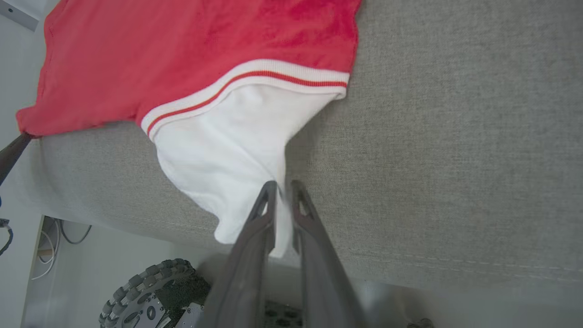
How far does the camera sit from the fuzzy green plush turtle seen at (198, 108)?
I can't spot any fuzzy green plush turtle.
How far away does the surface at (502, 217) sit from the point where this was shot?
Approximately 10.4 centimetres.
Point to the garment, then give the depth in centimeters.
(181, 59), 16.9 centimetres
